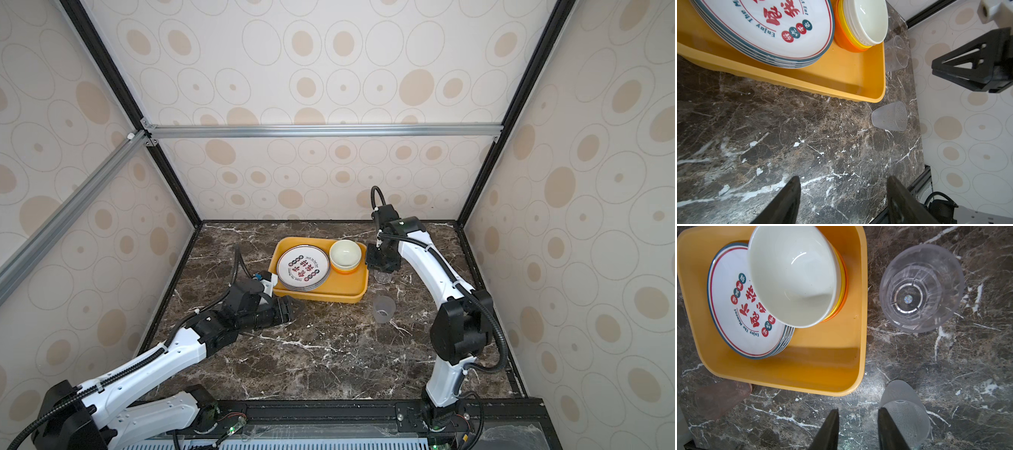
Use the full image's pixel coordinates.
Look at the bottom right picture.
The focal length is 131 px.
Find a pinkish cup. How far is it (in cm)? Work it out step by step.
Location: (721, 399)
Endpoints: (718, 382), (729, 410)
Apparent span = sqrt((729 - 718)**2 + (410 - 382)**2) = 30 px
Real span ~ 6.5 cm
Depth = focal length * real span / apparent span = 131 * 6.5 / 30 = 28.4 cm
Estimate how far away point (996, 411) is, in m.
0.228
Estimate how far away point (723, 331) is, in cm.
28.1
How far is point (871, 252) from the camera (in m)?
0.223
